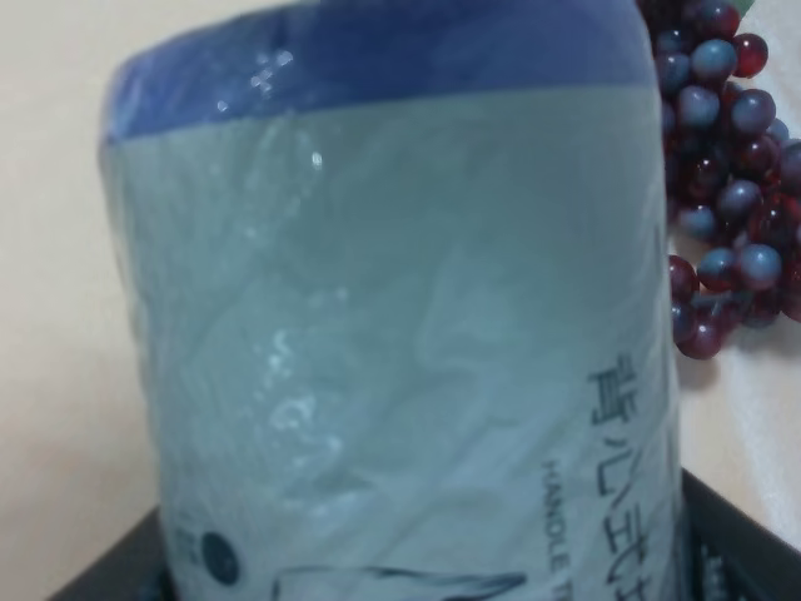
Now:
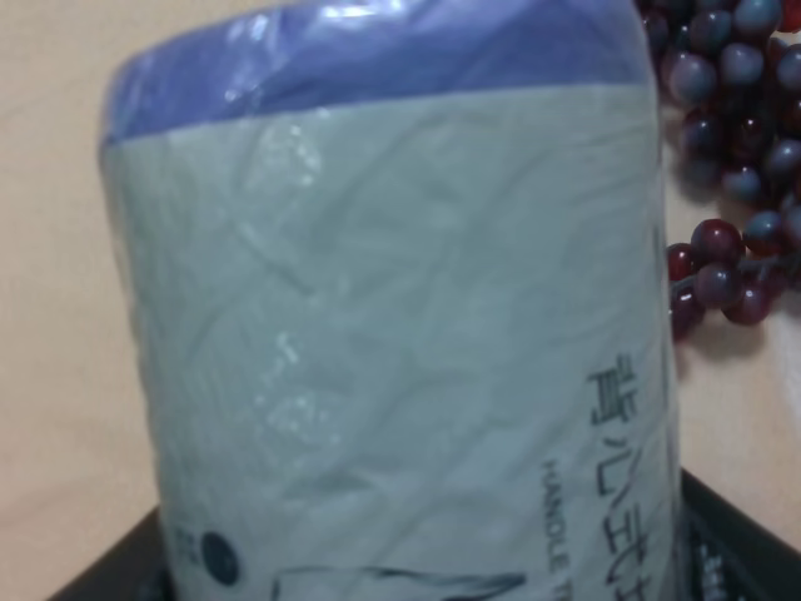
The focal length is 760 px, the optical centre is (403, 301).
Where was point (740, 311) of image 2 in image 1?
[693, 345]
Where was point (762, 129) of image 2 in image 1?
[717, 169]
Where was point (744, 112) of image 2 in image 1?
[700, 152]
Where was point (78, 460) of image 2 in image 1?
[29, 482]
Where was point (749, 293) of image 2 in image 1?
[702, 328]
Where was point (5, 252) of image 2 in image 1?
out of view
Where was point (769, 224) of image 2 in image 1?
[722, 261]
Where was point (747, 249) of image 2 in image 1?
[701, 285]
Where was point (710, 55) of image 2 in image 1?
[668, 96]
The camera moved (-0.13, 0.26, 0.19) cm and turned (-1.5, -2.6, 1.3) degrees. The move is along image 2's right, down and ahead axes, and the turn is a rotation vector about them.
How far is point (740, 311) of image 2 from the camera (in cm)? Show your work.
Match in image 1: (693, 345)
Lens distortion: small
With the camera's turn undone = (693, 345) rotated by (1.5, 2.6, -1.3) degrees = (734, 319)
Shift in y = 319 − 311 = 8 px, too small to triangulate
Depth ≈ 29.0 cm
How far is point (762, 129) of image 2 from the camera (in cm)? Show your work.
Match in image 1: (717, 169)
Lens distortion: small
With the camera's turn undone = (717, 169) rotated by (1.5, 2.6, -1.3) degrees = (756, 138)
Shift in y = 138 − 129 = 9 px, too small to triangulate
Depth ≈ 29.2 cm
